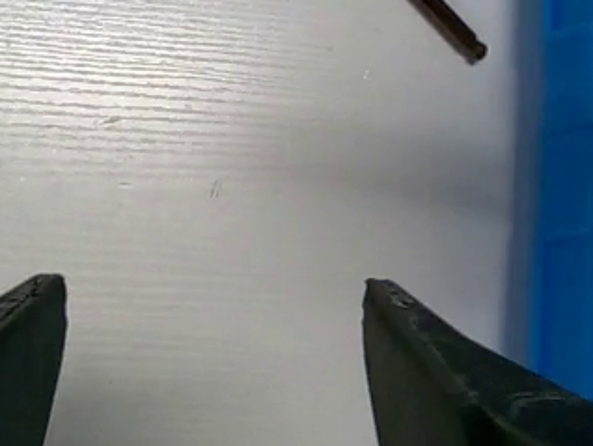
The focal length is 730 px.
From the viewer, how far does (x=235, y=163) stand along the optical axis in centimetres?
29.6

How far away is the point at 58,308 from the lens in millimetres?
144

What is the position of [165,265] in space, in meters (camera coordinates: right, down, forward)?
(-0.052, 0.017, 0.286)

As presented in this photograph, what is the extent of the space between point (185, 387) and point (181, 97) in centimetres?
11.5

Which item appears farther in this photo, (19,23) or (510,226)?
(510,226)

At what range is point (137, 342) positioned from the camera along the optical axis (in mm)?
282

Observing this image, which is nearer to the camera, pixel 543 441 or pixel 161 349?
pixel 543 441

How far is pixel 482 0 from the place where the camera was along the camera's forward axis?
337 mm

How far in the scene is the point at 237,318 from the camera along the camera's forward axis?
0.972 feet

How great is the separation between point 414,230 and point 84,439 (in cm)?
16.2

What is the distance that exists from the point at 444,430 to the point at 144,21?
0.232 metres

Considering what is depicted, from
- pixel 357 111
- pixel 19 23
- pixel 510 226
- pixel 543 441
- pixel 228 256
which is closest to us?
pixel 543 441

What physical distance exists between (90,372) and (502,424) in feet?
0.739

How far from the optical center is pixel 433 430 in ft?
0.316

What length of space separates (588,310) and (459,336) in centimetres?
20.3

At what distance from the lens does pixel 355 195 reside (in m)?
0.314

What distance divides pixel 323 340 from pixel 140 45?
0.463 feet

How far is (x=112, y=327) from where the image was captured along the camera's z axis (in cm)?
27.9

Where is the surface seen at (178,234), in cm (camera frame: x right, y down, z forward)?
(-4.7, 0.4, 28.8)

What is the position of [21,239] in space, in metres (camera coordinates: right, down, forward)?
(-0.103, 0.006, 0.267)

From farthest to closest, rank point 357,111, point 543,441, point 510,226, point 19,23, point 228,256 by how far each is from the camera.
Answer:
point 510,226
point 357,111
point 228,256
point 19,23
point 543,441

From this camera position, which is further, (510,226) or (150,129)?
(510,226)

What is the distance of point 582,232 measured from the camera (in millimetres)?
296
